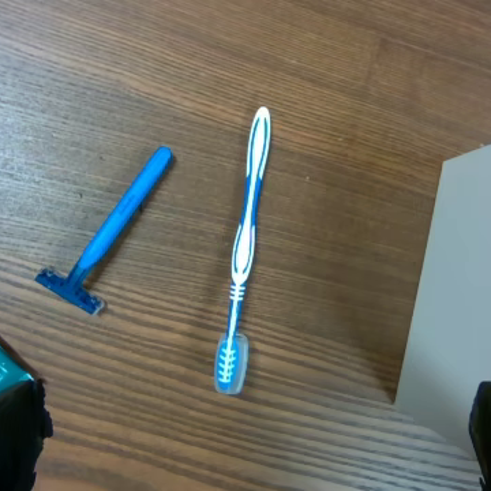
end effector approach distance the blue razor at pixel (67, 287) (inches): 6.1
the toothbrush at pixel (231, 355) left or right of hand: left
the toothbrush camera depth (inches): 10.7
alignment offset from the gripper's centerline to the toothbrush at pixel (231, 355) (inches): 0.7 left, 4.2 down
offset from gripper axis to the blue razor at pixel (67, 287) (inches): 4.5 left, 2.6 down
